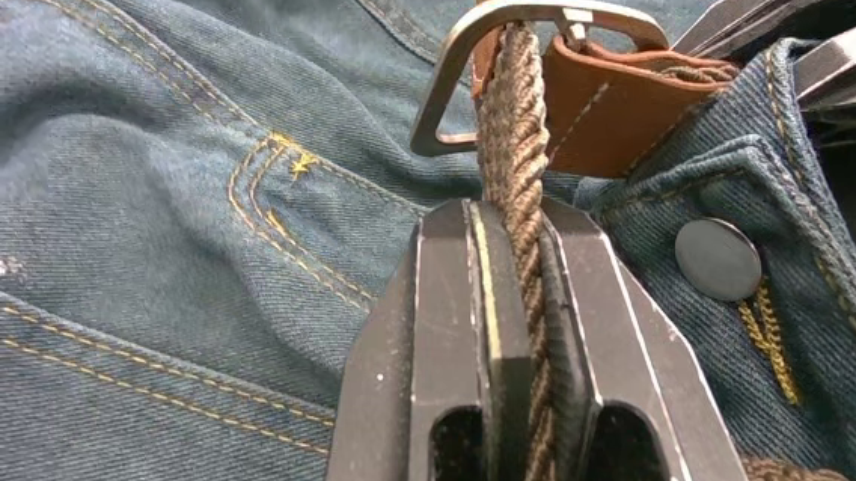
Q: Which side edge of the image does the silver buckle manage to be nearer to than the metal button at (718, 260), right or left?
A: left
Q: Bucketing x into two bins where bin 0 is the right half, which does the silver buckle fall in, column 0 or column 1?
A: column 0
Q: Looking at this photo's reflection in a mirror, which side of the picture is the metal button at (718, 260) on, left or right?
A: left
Q: Scrolling through this picture from its lower end, which of the metal button at (718, 260) or the silver buckle do you come across first?
A: the metal button
